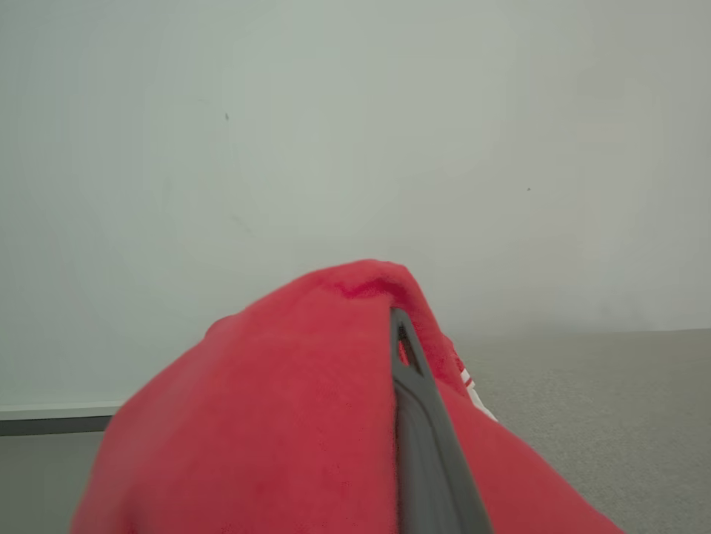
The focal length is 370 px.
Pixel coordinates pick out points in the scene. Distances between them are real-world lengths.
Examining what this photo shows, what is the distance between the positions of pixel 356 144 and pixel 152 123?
29.0cm

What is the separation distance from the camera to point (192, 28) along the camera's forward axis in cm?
50.8

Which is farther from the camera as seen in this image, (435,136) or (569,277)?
(569,277)

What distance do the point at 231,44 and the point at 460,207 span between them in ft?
1.405

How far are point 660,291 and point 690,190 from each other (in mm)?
247

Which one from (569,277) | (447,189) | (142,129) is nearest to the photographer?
(142,129)

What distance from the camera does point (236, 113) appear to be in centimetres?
55.2

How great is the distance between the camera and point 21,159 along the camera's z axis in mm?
527

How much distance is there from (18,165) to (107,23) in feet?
0.756

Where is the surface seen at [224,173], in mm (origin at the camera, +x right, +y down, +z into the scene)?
(-199, -141, 578)

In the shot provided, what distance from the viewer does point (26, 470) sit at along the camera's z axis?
620 mm

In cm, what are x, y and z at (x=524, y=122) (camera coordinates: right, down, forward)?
(28.9, -24.8, 61.5)

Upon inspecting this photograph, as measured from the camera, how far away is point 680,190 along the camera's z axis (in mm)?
717

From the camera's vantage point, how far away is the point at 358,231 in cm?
64.7

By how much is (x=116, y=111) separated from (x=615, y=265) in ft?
3.152

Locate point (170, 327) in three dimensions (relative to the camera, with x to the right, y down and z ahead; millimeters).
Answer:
(-325, 107, 652)

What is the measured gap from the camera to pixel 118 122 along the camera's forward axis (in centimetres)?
53.2

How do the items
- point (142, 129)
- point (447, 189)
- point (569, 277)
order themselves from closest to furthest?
point (142, 129) < point (447, 189) < point (569, 277)

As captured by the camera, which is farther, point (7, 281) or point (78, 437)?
point (78, 437)

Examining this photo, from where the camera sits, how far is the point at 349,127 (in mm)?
582

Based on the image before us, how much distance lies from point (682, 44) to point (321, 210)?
2.338ft

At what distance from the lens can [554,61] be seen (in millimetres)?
586

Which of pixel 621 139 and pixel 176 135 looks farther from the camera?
pixel 621 139
